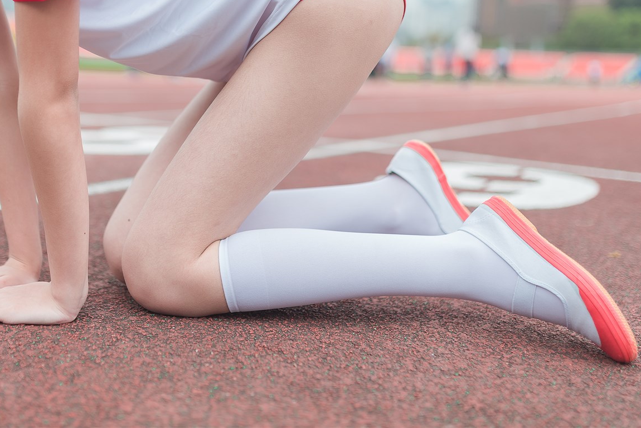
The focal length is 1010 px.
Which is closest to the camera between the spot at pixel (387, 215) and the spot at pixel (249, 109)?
The spot at pixel (249, 109) is closer.
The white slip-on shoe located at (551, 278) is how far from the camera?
It's about 102.2 centimeters away.
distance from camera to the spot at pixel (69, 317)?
It's roughly 103.1 centimeters from the lens.
